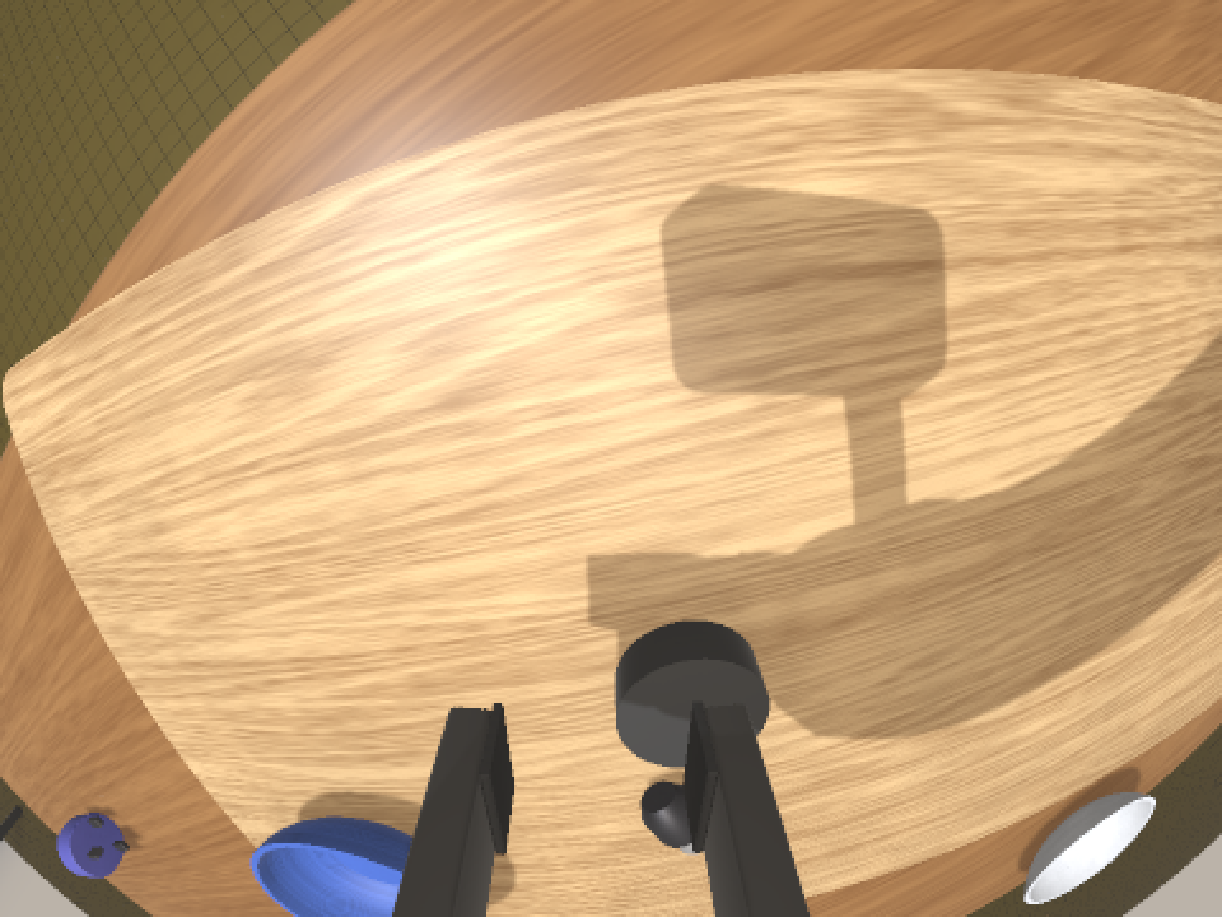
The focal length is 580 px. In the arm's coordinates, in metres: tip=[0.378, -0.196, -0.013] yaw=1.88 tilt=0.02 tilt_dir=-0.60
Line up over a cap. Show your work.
Cap: at (681, 678)
Spot straight below the gripper: (600, 567)
Error right in the picture ~ 0.020 m
Error up in the picture ~ -0.023 m
Picture right, in the arm's axes = (cos(yaw), sin(yaw)) = (cos(1.88), sin(1.88)) = (-0.304, 0.953)
Picture up, in the arm's axes = (-sin(yaw), cos(yaw)) = (-0.953, -0.304)
Move = error right * picture right + error up * picture up = 0.020 * (-0.304, 0.953) + (-0.023) * (-0.953, -0.304) = (0.016, 0.026) m
Goal = tip + move = (0.378, -0.196) + (0.016, 0.026) = (0.394, -0.170) m
Distance to move = sqrt(0.016**2 + 0.026**2) = 0.031 m
Already lined up (within 0.02 m)? 0.031 >= 0.02, so no
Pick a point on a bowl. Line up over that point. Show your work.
Bowl: at (332, 874)
Spot straight below the gripper: (600, 567)
Error right in the picture ~ -0.123 m
Error up in the picture ~ -0.164 m
Picture right, in the arm's axes = (cos(yaw), sin(yaw)) = (cos(1.88), sin(1.88)) = (-0.304, 0.953)
Picture up, in the arm's axes = (-sin(yaw), cos(yaw)) = (-0.953, -0.304)
Move = error right * picture right + error up * picture up = -0.123 * (-0.304, 0.953) + (-0.164) * (-0.953, -0.304) = (0.194, -0.067) m
Goal = tip + move = (0.378, -0.196) + (0.194, -0.067) = (0.572, -0.263) m
Distance to move = sqrt(0.194**2 + (-0.067)**2) = 0.205 m
Already lined up (within 0.02 m)? 0.205 >= 0.02, so no
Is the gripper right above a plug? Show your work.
Plug: at (668, 816)
Spot straight below the gripper: (600, 567)
Error right in the picture ~ 0.021 m
Error up in the picture ~ -0.085 m
Picture right, in the arm's axes = (cos(yaw), sin(yaw)) = (cos(1.88), sin(1.88)) = (-0.304, 0.953)
Picture up, in the arm's axes = (-sin(yaw), cos(yaw)) = (-0.953, -0.304)
Move = error right * picture right + error up * picture up = 0.021 * (-0.304, 0.953) + (-0.085) * (-0.953, -0.304) = (0.075, 0.046) m
Goal = tip + move = (0.378, -0.196) + (0.075, 0.046) = (0.453, -0.150) m
Distance to move = sqrt(0.075**2 + 0.046**2) = 0.088 m
Lined up (within 0.02 m)? 0.088 >= 0.02, so no
